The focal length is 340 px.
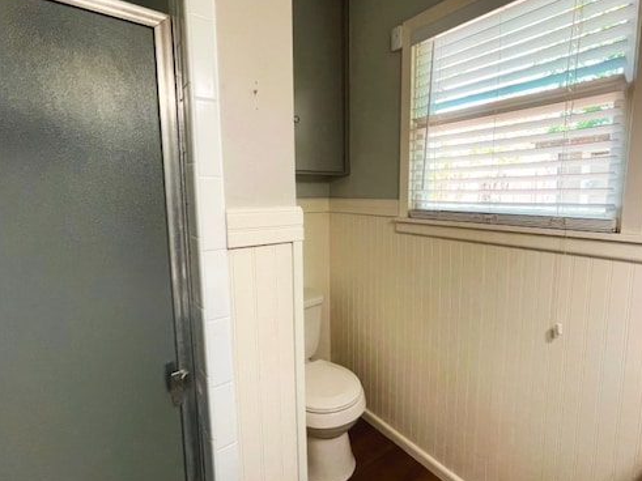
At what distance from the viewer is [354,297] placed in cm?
195

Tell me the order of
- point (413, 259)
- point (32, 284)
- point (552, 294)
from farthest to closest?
point (413, 259), point (552, 294), point (32, 284)

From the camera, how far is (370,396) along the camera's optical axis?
6.29 feet

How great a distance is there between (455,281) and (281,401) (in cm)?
83

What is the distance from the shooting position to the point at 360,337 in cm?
194

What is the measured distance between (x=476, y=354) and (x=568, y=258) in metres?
0.54

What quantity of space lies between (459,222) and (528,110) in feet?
1.55

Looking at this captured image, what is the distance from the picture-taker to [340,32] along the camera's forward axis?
1.75 meters

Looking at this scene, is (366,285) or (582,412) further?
(366,285)

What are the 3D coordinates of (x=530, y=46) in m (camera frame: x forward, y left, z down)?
(1.08, -0.72, -0.67)

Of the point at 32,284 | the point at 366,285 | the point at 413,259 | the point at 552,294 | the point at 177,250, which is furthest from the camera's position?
the point at 366,285

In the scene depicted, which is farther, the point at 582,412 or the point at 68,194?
the point at 582,412

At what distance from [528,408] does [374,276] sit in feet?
2.91

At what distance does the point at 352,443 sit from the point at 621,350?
1.38m

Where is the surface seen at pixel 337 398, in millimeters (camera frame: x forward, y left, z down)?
(1504, -87, 695)

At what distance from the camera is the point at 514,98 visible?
1.14 m

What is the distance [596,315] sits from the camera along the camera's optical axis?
0.97 metres

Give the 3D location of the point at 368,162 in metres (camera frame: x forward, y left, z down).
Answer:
(1.77, -0.26, -0.42)

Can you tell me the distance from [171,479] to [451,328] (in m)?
1.10

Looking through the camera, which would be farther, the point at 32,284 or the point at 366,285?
the point at 366,285

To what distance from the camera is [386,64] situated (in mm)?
1606

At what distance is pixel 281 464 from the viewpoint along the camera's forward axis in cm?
105

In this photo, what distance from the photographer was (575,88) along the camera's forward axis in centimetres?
98
